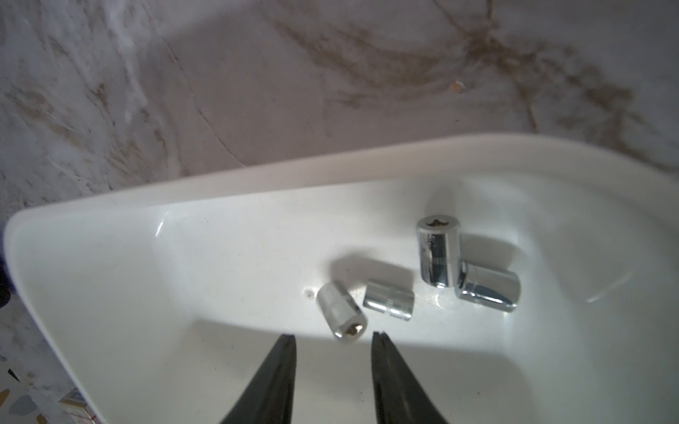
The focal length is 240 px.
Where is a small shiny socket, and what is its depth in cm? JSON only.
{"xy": [387, 299], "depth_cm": 12.8}
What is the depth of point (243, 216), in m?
0.142
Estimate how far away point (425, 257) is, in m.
0.106
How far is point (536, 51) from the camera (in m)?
0.085
